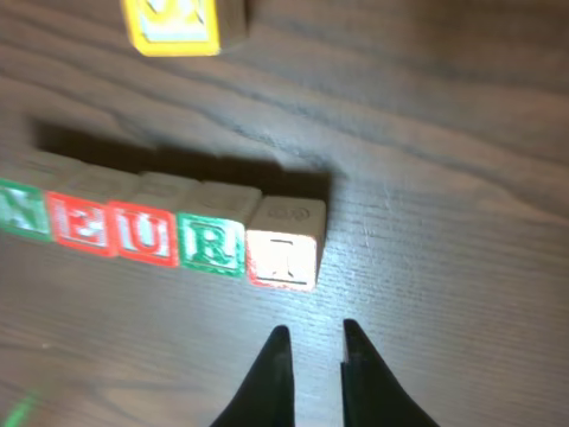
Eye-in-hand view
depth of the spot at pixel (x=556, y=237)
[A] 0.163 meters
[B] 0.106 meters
A

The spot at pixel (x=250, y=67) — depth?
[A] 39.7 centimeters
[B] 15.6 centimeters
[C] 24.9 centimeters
B

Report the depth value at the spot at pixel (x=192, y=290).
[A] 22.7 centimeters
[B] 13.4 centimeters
A

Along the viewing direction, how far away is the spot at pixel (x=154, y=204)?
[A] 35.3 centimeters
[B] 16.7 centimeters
B

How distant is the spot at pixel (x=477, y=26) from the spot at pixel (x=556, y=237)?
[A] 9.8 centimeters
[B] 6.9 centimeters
A

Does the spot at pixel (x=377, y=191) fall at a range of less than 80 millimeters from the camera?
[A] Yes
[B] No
B

